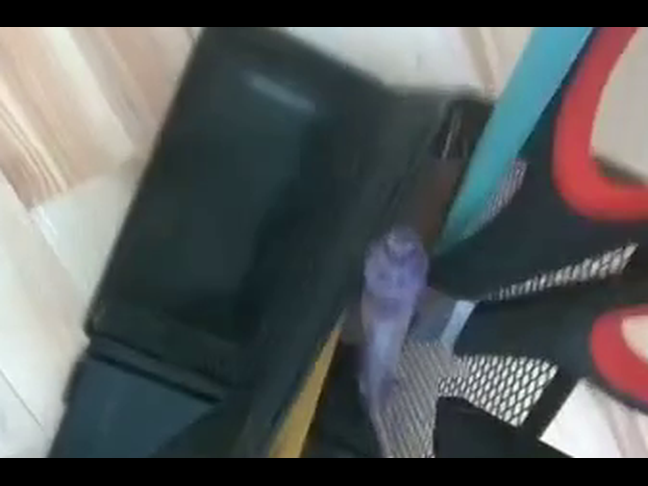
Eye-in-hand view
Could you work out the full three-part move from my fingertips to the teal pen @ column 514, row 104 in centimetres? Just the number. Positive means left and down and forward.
[-2.7, -5.2, 1.2]
